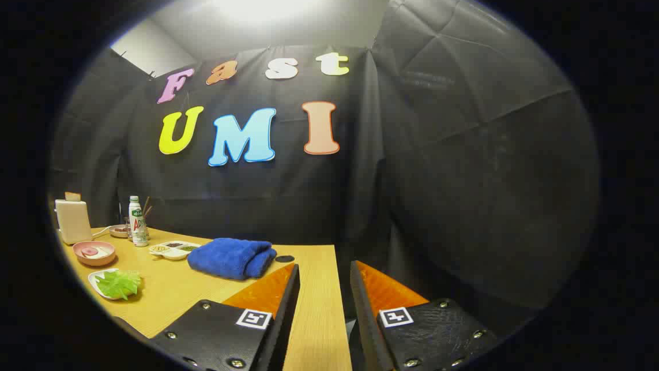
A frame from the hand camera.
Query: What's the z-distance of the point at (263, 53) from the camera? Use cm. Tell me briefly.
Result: Estimated at 56.1 centimetres.
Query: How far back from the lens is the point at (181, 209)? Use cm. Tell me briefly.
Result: Approximately 58.7 centimetres.
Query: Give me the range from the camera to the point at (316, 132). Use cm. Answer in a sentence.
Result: Its depth is about 63.9 centimetres.
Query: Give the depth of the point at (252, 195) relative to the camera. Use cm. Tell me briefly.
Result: Estimated at 61.7 centimetres.
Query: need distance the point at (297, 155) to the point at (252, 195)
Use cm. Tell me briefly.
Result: Around 22.4 centimetres.
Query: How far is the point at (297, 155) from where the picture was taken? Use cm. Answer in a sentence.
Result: It's 63.7 centimetres away.
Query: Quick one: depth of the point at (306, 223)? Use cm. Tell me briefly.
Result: Somewhere near 62.7 centimetres.
